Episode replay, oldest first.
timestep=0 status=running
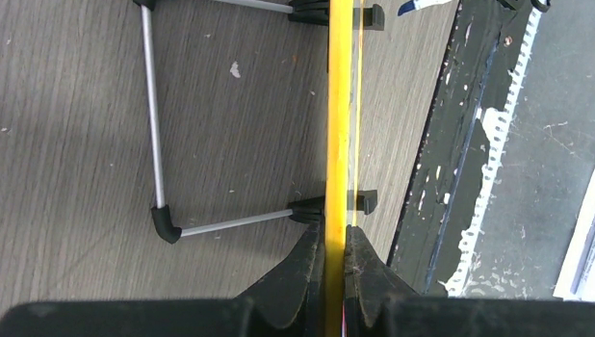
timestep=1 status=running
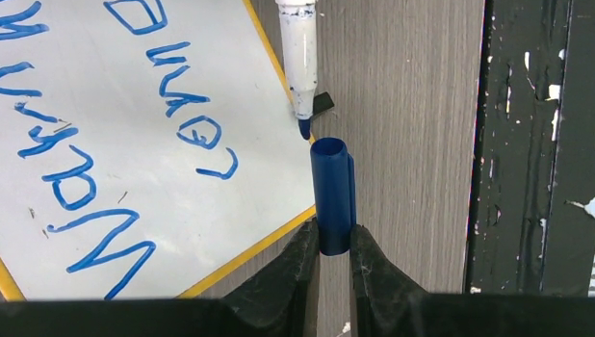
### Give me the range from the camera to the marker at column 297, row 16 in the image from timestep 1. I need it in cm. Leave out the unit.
9.6

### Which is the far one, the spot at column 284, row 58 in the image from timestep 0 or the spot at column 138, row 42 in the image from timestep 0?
spot at column 284, row 58 in the image from timestep 0

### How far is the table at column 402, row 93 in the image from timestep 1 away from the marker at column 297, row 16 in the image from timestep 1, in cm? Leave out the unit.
25.5

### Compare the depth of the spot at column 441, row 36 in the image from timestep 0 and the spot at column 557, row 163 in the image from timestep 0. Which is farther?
spot at column 557, row 163 in the image from timestep 0

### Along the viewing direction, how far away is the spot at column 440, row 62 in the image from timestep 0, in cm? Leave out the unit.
38.1

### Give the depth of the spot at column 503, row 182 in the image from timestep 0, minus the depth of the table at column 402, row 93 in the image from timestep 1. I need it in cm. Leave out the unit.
12.8

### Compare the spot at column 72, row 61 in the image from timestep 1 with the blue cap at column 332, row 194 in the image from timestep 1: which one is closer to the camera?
blue cap at column 332, row 194 in the image from timestep 1

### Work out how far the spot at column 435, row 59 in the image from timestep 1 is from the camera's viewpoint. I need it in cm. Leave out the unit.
32.7

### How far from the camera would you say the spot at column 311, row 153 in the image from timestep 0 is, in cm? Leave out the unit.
32.7

